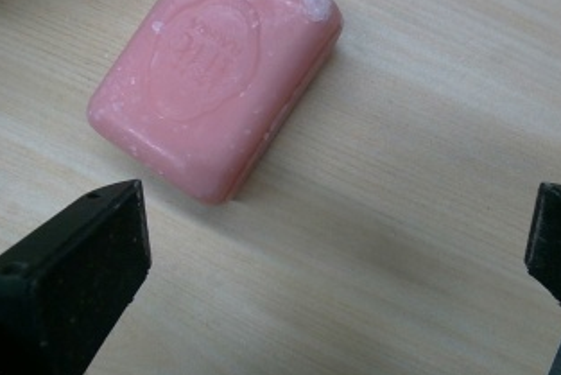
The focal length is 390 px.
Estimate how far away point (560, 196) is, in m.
0.080
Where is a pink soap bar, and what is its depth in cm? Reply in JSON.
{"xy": [217, 65], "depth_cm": 11.9}
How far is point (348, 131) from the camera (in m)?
0.143
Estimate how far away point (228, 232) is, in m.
0.142
